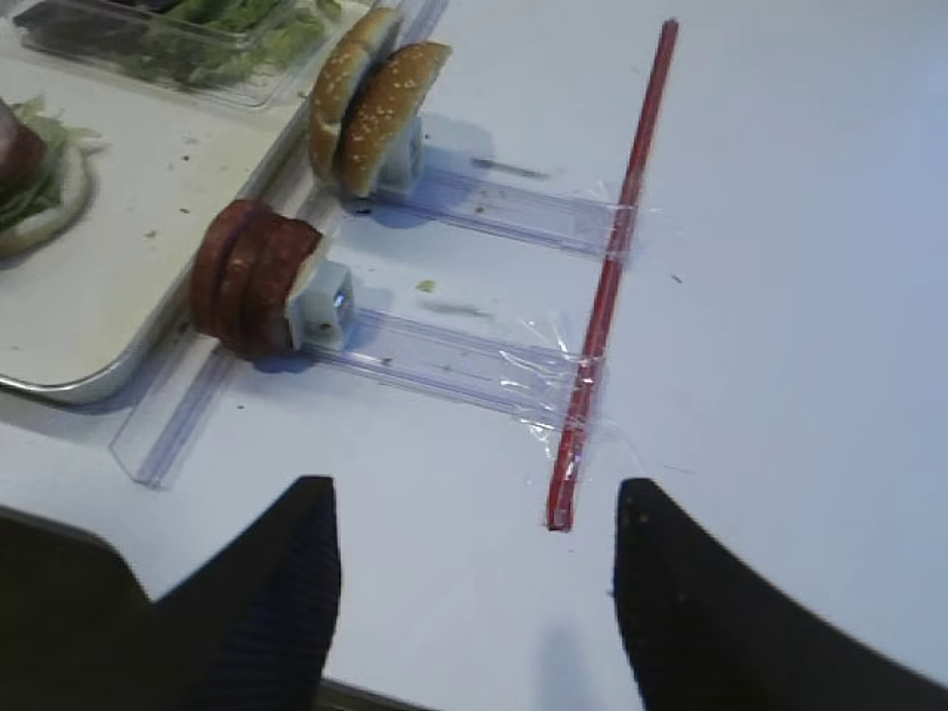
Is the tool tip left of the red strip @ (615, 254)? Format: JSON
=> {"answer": true}
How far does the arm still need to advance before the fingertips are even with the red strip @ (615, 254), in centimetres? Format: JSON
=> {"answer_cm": 27.6}
